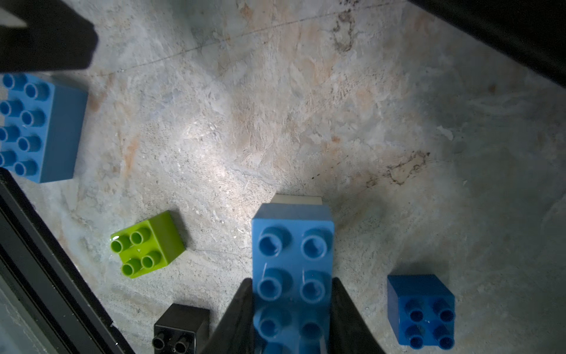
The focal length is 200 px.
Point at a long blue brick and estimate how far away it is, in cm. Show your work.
Location: (291, 229)
Edges: (252, 278), (331, 278)
Size in the image = 331 − 252 = 79 px
Physical size ≈ 2.9 cm
Distance = focal length × physical size ÷ size in the image = 200 × 2.9 ÷ 79 = 7.3 cm
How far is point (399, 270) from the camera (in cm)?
13.6
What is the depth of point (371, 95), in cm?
11.8
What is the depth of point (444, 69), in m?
0.11
